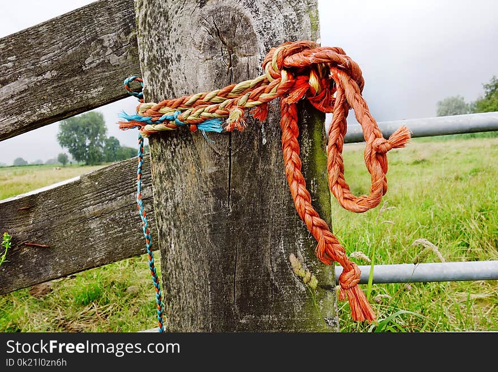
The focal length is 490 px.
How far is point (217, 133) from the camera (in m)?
0.534
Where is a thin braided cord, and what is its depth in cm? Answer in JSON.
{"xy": [146, 231], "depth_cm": 58.7}
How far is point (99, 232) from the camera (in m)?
0.695
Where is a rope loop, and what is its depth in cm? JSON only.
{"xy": [293, 86], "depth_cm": 50.1}
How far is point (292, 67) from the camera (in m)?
0.496
